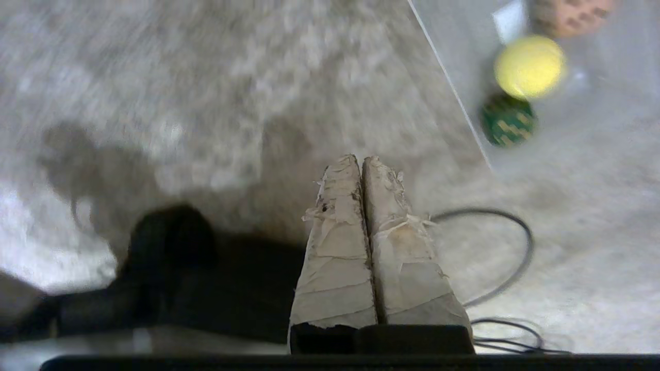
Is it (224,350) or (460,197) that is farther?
(460,197)

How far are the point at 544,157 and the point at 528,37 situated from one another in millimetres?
207

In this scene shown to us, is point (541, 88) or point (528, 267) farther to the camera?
point (528, 267)

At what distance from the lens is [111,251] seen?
0.641 m

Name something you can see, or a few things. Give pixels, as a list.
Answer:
- grey cable (530, 247)

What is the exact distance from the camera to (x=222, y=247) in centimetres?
60.0

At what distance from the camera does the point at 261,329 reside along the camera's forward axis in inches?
15.36

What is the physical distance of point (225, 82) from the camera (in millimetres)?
433

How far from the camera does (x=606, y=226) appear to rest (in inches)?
22.66

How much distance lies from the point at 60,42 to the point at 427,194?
541 millimetres

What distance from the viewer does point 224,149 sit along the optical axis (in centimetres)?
49.5

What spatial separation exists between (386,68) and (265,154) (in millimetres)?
211

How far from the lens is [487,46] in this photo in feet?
1.306

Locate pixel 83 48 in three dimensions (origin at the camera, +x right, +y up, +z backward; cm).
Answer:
(-30.8, 17.7, -41.2)

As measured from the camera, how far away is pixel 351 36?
39.5 centimetres

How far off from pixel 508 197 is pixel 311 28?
40.0cm

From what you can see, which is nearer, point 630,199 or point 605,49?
point 605,49

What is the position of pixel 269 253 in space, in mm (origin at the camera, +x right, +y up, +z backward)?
(-102, -107, -557)
